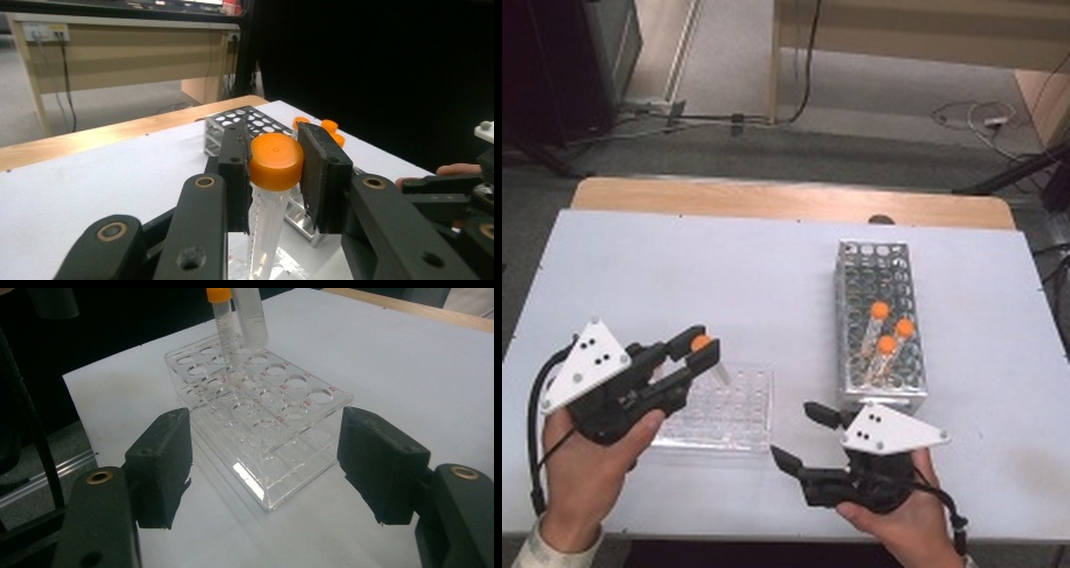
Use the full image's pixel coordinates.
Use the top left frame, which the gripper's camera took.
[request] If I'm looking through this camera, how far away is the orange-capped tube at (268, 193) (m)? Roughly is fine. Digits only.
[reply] 0.10
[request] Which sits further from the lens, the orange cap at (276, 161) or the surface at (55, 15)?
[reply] surface at (55, 15)
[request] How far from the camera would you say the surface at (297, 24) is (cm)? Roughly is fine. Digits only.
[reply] 134
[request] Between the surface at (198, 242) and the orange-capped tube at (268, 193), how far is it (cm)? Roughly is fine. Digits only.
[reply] 5
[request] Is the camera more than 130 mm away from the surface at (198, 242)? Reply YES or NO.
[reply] NO.
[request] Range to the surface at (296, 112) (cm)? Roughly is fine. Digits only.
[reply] 68
